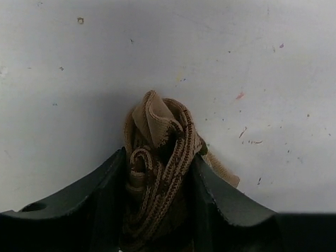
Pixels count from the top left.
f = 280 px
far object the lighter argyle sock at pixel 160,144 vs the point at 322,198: The point at 322,198
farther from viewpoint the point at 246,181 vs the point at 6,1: The point at 246,181
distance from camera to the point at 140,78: 14.3 cm
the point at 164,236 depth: 13.3 cm
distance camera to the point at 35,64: 12.1 cm
